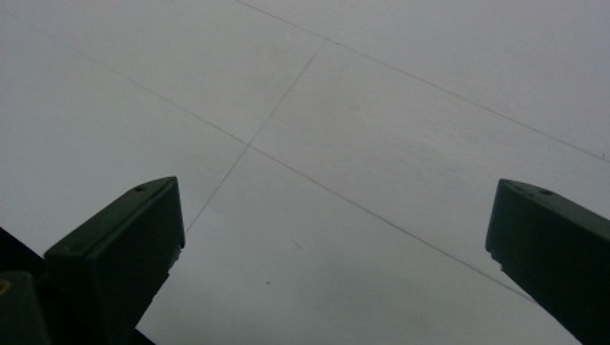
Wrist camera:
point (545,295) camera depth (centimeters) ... 8
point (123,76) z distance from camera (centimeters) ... 21
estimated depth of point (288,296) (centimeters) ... 16
